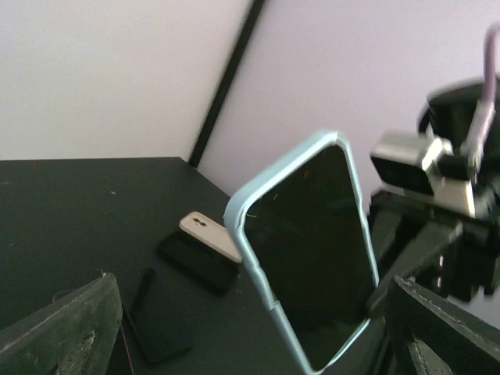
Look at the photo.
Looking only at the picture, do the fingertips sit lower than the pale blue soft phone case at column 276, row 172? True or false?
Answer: true
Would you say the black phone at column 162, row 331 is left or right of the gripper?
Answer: left
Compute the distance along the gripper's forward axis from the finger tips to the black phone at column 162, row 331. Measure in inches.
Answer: 8.4 in
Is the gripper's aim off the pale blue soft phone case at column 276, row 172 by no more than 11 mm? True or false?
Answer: false
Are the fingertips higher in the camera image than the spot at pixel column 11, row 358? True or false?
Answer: true
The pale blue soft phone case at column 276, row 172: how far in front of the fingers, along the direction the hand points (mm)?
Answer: 50 mm
